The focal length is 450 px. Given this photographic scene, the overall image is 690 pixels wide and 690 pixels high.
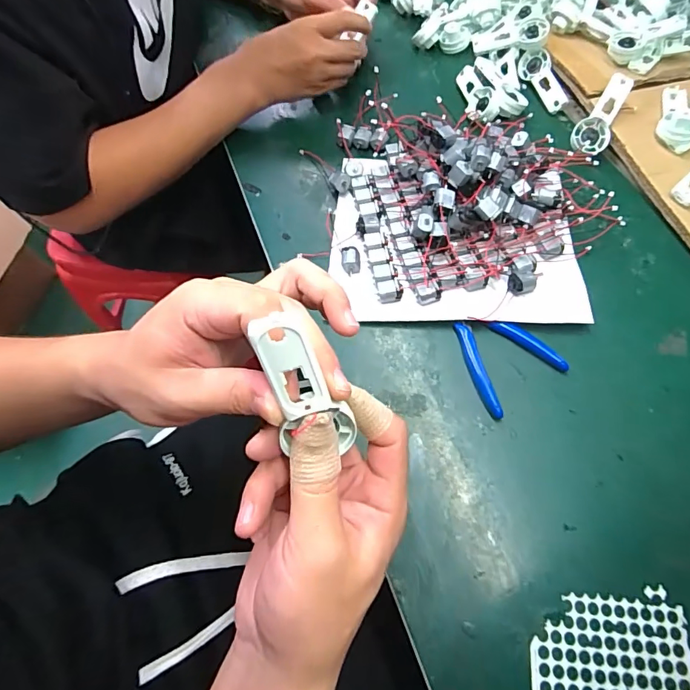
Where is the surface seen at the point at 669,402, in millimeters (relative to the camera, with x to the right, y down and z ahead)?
(275, 48, 351)

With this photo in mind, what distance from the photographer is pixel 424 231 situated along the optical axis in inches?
15.89

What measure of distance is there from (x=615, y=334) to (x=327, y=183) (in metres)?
0.331

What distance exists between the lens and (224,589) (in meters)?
0.426

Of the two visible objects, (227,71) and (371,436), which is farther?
(227,71)

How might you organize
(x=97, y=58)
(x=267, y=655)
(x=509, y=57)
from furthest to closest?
(x=509, y=57)
(x=97, y=58)
(x=267, y=655)

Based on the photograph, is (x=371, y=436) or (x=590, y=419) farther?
(x=590, y=419)

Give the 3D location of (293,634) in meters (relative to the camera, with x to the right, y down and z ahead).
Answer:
(-0.021, 0.132, 0.230)

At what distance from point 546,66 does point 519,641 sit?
1.929 ft

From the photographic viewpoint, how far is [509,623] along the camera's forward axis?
0.315 m

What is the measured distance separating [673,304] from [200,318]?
40.9 cm

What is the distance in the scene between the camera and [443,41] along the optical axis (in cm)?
54.3

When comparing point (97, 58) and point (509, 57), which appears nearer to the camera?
point (97, 58)

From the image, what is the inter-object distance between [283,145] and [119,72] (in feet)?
0.592

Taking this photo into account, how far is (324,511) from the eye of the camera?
23.2 cm

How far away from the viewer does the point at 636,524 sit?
32.4cm

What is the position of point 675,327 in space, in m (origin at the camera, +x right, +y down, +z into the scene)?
(0.304, -0.017, 0.373)

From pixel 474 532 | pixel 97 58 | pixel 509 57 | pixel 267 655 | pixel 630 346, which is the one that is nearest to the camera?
pixel 267 655

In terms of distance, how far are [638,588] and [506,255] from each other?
27.7cm

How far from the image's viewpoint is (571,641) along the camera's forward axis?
0.305 m

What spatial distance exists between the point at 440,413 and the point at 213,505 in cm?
24.1

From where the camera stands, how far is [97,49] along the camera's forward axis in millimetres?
451

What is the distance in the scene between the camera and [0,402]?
0.330 metres
